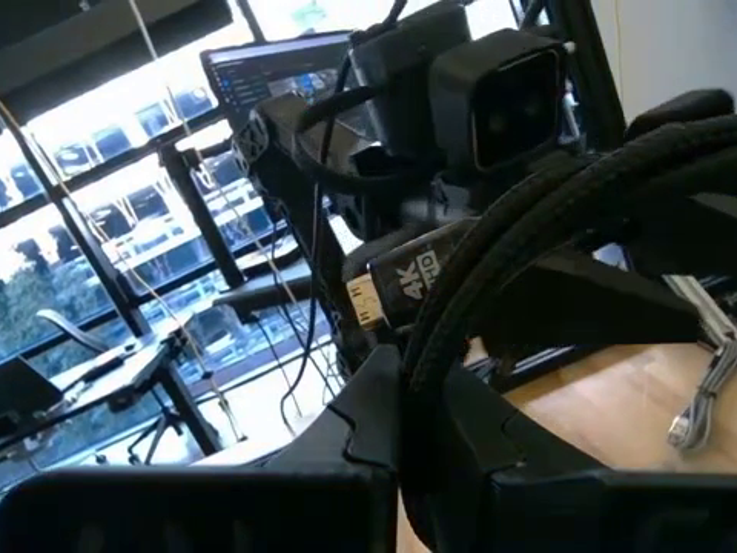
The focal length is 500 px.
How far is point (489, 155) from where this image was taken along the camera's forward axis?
0.227 metres

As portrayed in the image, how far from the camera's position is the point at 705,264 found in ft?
0.674

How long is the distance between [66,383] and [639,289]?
8.150 ft

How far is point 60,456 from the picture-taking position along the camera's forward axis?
3107 millimetres

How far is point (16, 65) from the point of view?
278.1cm

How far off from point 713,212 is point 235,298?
1.182 m

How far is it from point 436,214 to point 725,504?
0.270m

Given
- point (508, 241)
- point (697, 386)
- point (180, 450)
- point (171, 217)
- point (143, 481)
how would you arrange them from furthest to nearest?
point (171, 217) > point (180, 450) > point (697, 386) > point (508, 241) > point (143, 481)

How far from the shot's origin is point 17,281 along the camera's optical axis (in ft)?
10.352

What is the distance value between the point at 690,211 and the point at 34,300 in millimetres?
3794

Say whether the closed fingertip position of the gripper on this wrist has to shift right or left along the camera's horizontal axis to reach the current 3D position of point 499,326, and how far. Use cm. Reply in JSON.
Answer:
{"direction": "right", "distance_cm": 4.6}

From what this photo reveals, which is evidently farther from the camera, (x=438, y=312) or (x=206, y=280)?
(x=206, y=280)

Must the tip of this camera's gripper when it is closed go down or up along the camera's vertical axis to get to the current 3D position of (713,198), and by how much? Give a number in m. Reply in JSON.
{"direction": "up", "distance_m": 0.050}

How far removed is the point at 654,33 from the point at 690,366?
309.2 centimetres

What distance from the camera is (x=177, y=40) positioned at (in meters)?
2.890

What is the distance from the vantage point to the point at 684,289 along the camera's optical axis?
58.3 cm

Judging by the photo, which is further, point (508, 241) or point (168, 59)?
point (168, 59)

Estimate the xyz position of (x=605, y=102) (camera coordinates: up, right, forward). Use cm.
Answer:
(20.1, 27.4, 57.8)

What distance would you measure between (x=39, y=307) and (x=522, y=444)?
3.836 metres

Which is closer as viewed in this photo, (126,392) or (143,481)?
(143,481)

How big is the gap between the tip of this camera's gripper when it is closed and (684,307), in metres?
0.103

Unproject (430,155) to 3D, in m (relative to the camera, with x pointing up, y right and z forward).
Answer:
(0.069, 0.036, 0.287)

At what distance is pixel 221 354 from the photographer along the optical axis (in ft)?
10.654

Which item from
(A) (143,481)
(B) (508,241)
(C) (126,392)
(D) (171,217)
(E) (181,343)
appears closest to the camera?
(A) (143,481)

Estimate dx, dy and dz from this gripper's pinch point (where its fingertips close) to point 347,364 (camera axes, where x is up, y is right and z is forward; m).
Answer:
(-0.086, -0.033, 0.489)

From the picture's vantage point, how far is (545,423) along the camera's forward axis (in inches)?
22.20

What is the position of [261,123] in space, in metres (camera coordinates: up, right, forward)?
(0.157, -0.110, 0.509)
